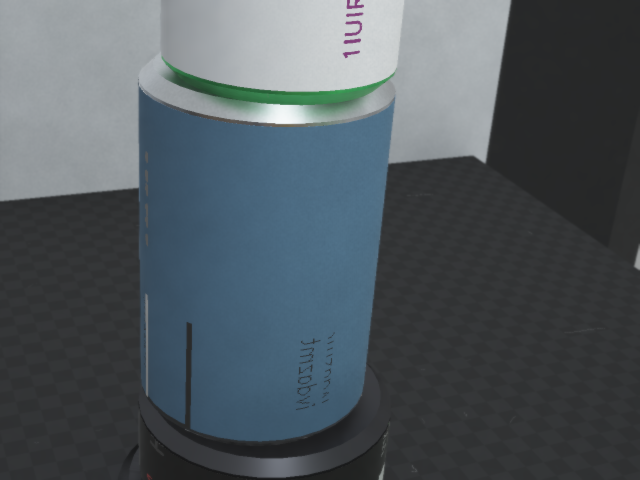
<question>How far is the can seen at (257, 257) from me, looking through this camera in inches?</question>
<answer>I'd say 10.7in.</answer>
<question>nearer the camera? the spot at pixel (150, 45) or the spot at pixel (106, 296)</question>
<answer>The spot at pixel (106, 296) sits closer.</answer>
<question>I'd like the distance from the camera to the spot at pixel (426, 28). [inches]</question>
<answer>Its depth is about 26.8in.</answer>
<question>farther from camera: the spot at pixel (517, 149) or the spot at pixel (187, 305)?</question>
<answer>The spot at pixel (517, 149).</answer>
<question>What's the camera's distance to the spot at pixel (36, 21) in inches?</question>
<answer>22.6in or so.</answer>
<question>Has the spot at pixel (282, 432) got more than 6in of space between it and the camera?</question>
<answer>Yep</answer>
